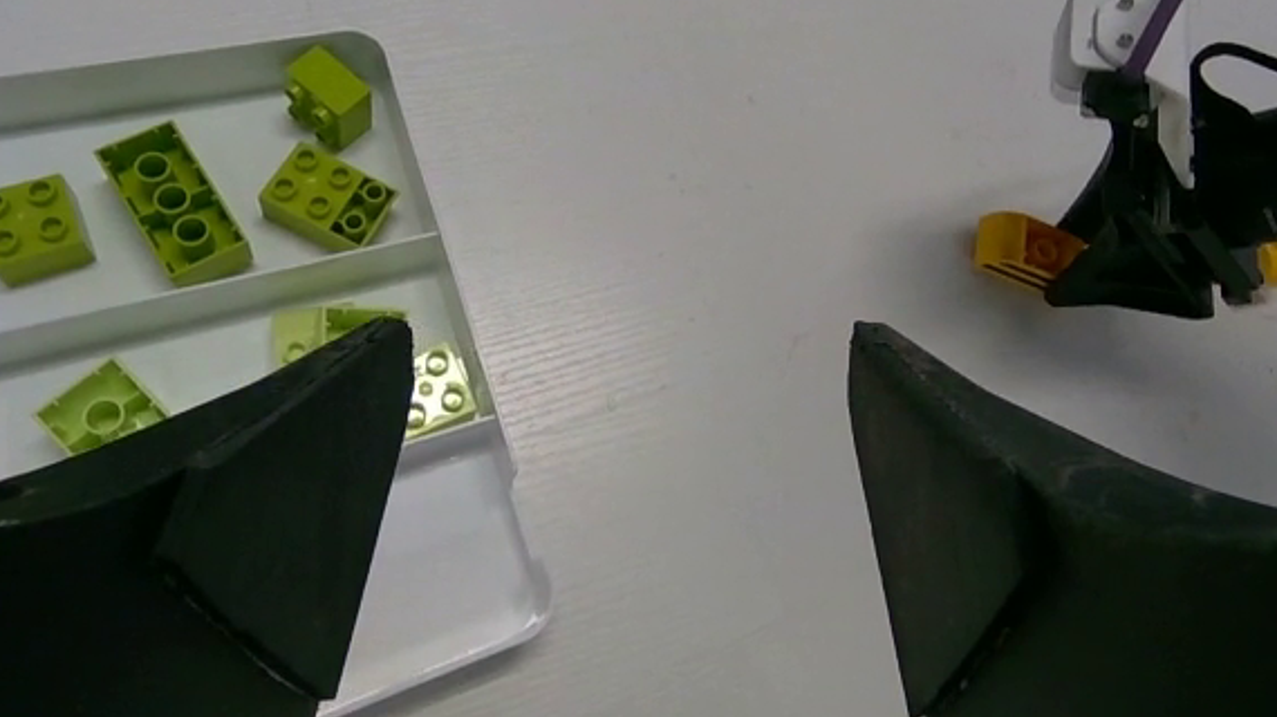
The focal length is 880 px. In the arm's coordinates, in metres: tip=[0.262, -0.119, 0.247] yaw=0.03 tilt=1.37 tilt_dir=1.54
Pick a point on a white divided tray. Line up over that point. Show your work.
White divided tray: pixel (458, 592)
Spot straight below the gripper: (465, 543)
Offset right in the image ≈ -0.001 m
Offset up in the image ≈ -0.019 m
Image right, in the arm's axes = (cos(yaw), sin(yaw)) = (cos(0.03), sin(0.03)) = (1.000, 0.030)
Image up, in the arm's axes = (-sin(yaw), cos(yaw)) = (-0.030, 1.000)
Move = offset right * image right + offset up * image up = -0.001 * (1.000, 0.030) + (-0.019) * (-0.030, 1.000) = (0.000, -0.019) m
Goal = tip + move = (0.262, -0.119) + (0.000, -0.019) = (0.262, -0.138) m
Distance to move = sqrt(0.000^2 + (-0.019)^2) = 0.019 m
Lined up already (within 0.02 m)? 0.019 < 0.02, so yes
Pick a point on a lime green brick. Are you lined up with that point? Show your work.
Lime green brick: pixel (328, 97)
Spot straight below the gripper: (465, 543)
Offset right in the image ≈ -0.081 m
Offset up in the image ≈ 0.172 m
Image right, in the arm's axes = (cos(yaw), sin(yaw)) = (cos(0.03), sin(0.03)) = (1.000, 0.030)
Image up, in the arm's axes = (-sin(yaw), cos(yaw)) = (-0.030, 1.000)
Move = offset right * image right + offset up * image up = -0.081 * (1.000, 0.030) + 0.172 * (-0.030, 1.000) = (-0.086, 0.170) m
Goal = tip + move = (0.262, -0.119) + (-0.086, 0.170) = (0.176, 0.051) m
Distance to move = sqrt((-0.086)^2 + 0.170^2) = 0.191 m
Lined up (within 0.02 m)? 0.191 >= 0.02, so no
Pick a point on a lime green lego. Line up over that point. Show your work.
Lime green lego: pixel (30, 222)
Spot straight below the gripper: (465, 543)
Offset right in the image ≈ -0.178 m
Offset up in the image ≈ 0.103 m
Image right, in the arm's axes = (cos(yaw), sin(yaw)) = (cos(0.03), sin(0.03)) = (1.000, 0.030)
Image up, in the arm's axes = (-sin(yaw), cos(yaw)) = (-0.030, 1.000)
Move = offset right * image right + offset up * image up = -0.178 * (1.000, 0.030) + 0.103 * (-0.030, 1.000) = (-0.181, 0.098) m
Goal = tip + move = (0.262, -0.119) + (-0.181, 0.098) = (0.081, -0.021) m
Distance to move = sqrt((-0.181)^2 + 0.098^2) = 0.206 m
Lined up already (within 0.02 m)? 0.206 >= 0.02, so no
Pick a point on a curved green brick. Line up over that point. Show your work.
Curved green brick: pixel (108, 406)
Spot straight below the gripper: (465, 543)
Offset right in the image ≈ -0.134 m
Offset up in the image ≈ 0.036 m
Image right, in the arm's axes = (cos(yaw), sin(yaw)) = (cos(0.03), sin(0.03)) = (1.000, 0.030)
Image up, in the arm's axes = (-sin(yaw), cos(yaw)) = (-0.030, 1.000)
Move = offset right * image right + offset up * image up = -0.134 * (1.000, 0.030) + 0.036 * (-0.030, 1.000) = (-0.135, 0.032) m
Goal = tip + move = (0.262, -0.119) + (-0.135, 0.032) = (0.127, -0.087) m
Distance to move = sqrt((-0.135)^2 + 0.032^2) = 0.139 m
Lined up already (within 0.02 m)? 0.139 >= 0.02, so no
